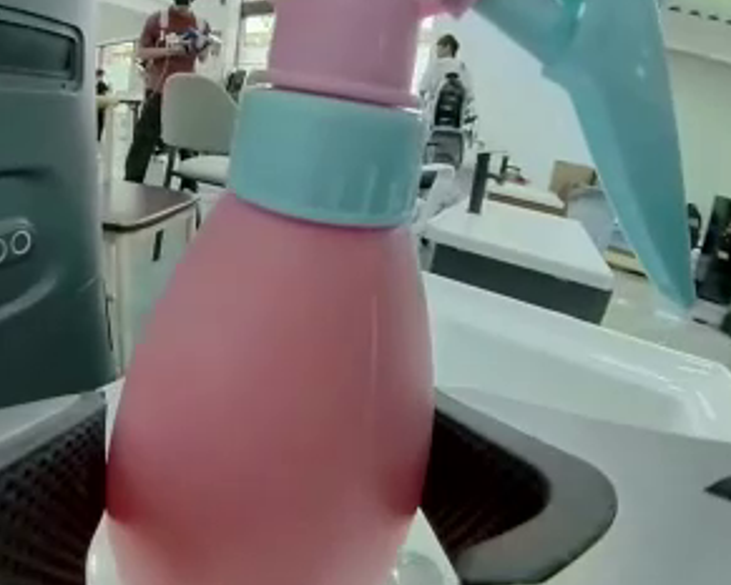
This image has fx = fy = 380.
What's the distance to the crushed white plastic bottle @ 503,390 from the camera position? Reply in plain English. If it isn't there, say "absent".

absent

Is distance camera to the spray bottle @ 275,435 smaller than 100 millimeters? If it isn't there, say "absent".

yes

From the camera's point of view, is the spot at pixel 317,480 or the spot at pixel 568,267 farther away? Reply in plain English.

It's the spot at pixel 568,267.

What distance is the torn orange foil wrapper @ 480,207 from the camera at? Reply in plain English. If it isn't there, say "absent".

absent

Is the spot at pixel 48,287 less than 200 millimeters from the camera?

no

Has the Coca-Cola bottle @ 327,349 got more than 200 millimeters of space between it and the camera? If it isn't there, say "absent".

absent

